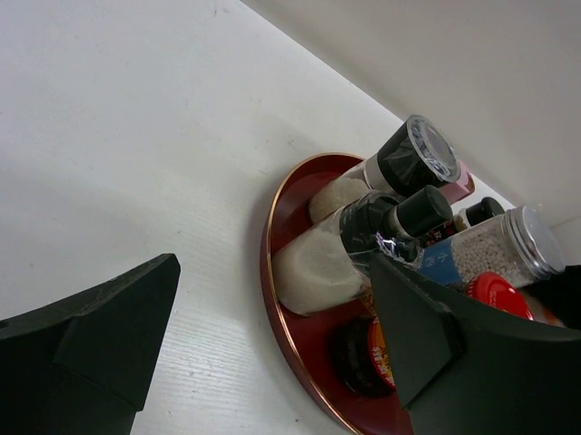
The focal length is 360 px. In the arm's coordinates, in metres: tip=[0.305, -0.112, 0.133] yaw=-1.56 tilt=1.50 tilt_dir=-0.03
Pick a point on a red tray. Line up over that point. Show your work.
Red tray: at (301, 335)
Going straight down, the gripper lands at: (169, 334)
Gap right in the image ≈ 0.106 m
Gap up in the image ≈ 0.017 m
Image right, in the arm's axes = (cos(yaw), sin(yaw)) = (cos(-1.56), sin(-1.56)) = (0.011, -1.000)
Image up, in the arm's axes = (-sin(yaw), cos(yaw)) = (1.000, 0.011)
Move = gap right × image right + gap up × image up = 0.106 × (0.011, -1.000) + 0.017 × (1.000, 0.011) = (0.018, -0.106) m
Goal = tip + move = (0.305, -0.112) + (0.018, -0.106) = (0.323, -0.218) m
Distance to move = √(0.018² + (-0.106)²) = 0.108 m
Lined up before moving (within 0.02 m)? 0.108 ≥ 0.02, so no
